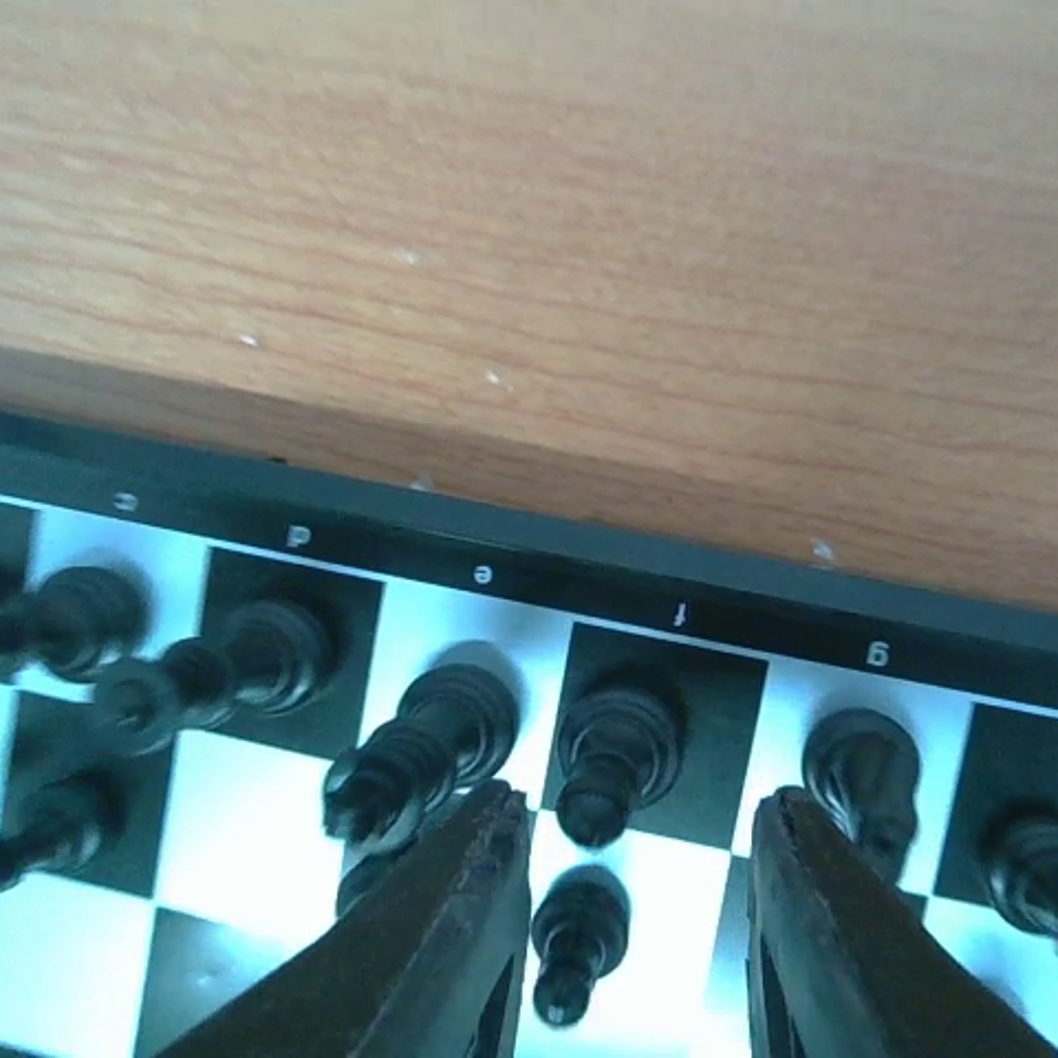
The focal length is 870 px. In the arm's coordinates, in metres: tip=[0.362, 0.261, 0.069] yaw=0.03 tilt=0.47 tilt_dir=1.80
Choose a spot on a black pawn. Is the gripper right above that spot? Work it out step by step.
Black pawn: pixel (624, 732)
Going straight down, the gripper lands at: (677, 726)
Gap right in the image ≈ -0.008 m
Gap up in the image ≈ -0.001 m
Image right, in the arm's axes = (cos(yaw), sin(yaw)) = (cos(0.03), sin(0.03)) = (1.000, 0.030)
Image up, in the arm's axes = (-sin(yaw), cos(yaw)) = (-0.030, 1.000)
Move = gap right × image right + gap up × image up = -0.008 × (1.000, 0.030) + (-0.001) × (-0.030, 1.000) = (-0.008, -0.001) m
Target = tip + move = (0.362, 0.261) + (-0.008, -0.001) = (0.354, 0.260) m
Distance to move = √((-0.008)² + (-0.001)²) = 0.008 m
Lined up (within 0.02 m)? 0.008 < 0.02, so yes
